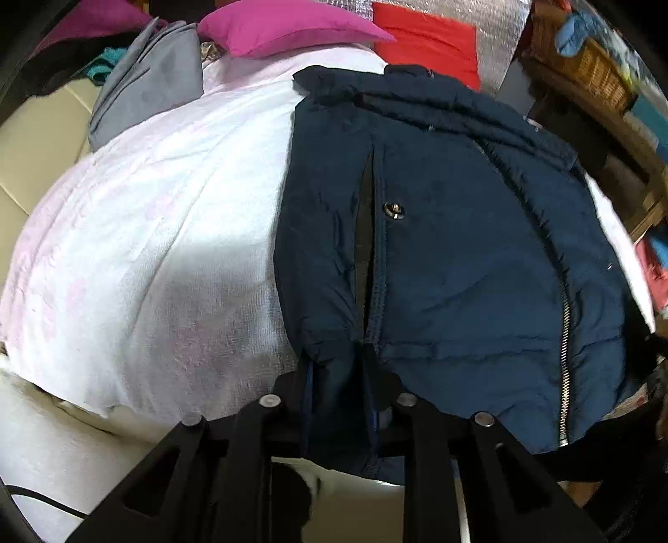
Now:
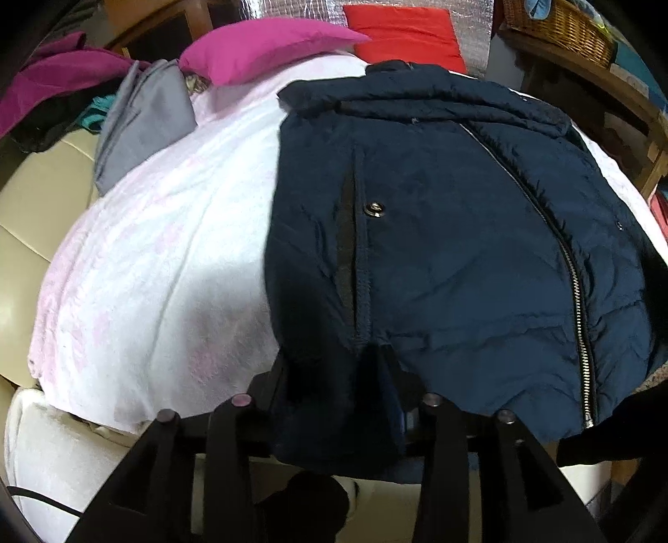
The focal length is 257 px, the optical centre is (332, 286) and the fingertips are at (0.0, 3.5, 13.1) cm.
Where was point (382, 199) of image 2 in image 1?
[401, 202]
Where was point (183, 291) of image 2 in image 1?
[173, 266]
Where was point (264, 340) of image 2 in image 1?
[261, 330]
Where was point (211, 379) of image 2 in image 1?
[197, 366]
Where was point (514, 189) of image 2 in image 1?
[520, 213]
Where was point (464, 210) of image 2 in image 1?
[476, 227]
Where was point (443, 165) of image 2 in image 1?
[458, 179]
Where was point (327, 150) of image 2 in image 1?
[346, 141]
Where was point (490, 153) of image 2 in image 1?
[500, 175]
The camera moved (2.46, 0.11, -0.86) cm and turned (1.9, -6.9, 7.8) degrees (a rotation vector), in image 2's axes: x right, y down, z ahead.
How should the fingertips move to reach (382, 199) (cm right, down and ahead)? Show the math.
Match in image 1: (401, 202)
Lens distortion: small
Without the rotation = (401, 202) rotated by (-1.9, 6.9, -7.8) degrees = (422, 197)
Shift in x = 422 - 382 = 40 px
Pixels from centre = 422 - 332 = 90 px
Depth = (focal length · move right - pixels from centre · move ahead) / shift = (257 · 2.46 - 90 · (-0.86)) / 40 = (632.22 - (-77.4)) / 40 = 709.62 / 40 = 17.7 cm
Right of the camera ≈ 3.6 cm
Down from the camera ≈ -6.3 cm
From the fingertips = (right, down, depth) - fingertips = (3.6, -6.3, 17.7) - (0.0, 3.5, 13.1) = (3.6, -9.8, 4.6) cm
Would the fingertips close on that exact spot? no
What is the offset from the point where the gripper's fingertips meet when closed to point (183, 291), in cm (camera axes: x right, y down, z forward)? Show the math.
Match in image 1: (173, 266)
Lens distortion: large, but it has little effect on this depth
Without the rotation = (173, 266) rotated by (-1.9, 6.9, -7.8) degrees = (212, 294)
Shift in x = 212 - 183 = 29 px
Pixels from centre = 212 - 332 = -120 px
Depth = (focal length · move right - pixels from centre · move ahead) / shift = (257 · 2.46 - (-120) · (-0.86)) / 29 = (632.22 - 103.2) / 29 = 529.02 / 29 = 18.2 cm
Right of the camera ≈ -12.0 cm
Down from the camera ≈ 0.5 cm
From the fingertips = (right, down, depth) - fingertips = (-12.0, 0.5, 18.2) - (0.0, 3.5, 13.1) = (-12.0, -3.0, 5.1) cm
Would the fingertips close on that exact spot? no
